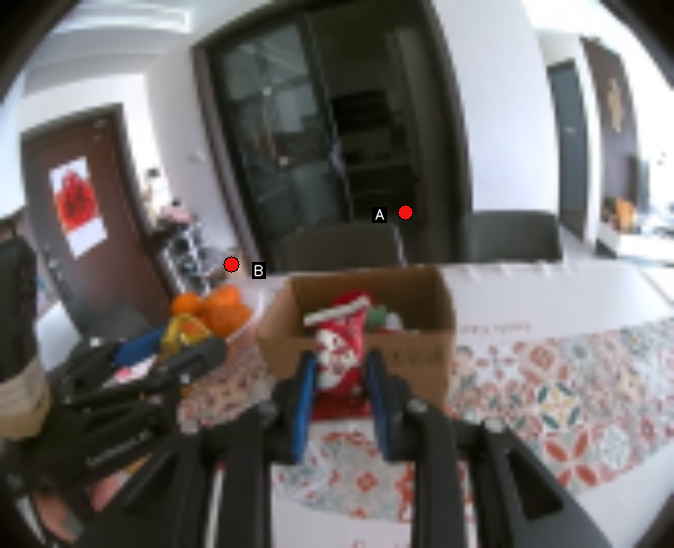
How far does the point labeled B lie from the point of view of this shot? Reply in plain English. Roughly 1.72 m from the viewpoint.
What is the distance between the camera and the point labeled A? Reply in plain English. 3.10 m or so.
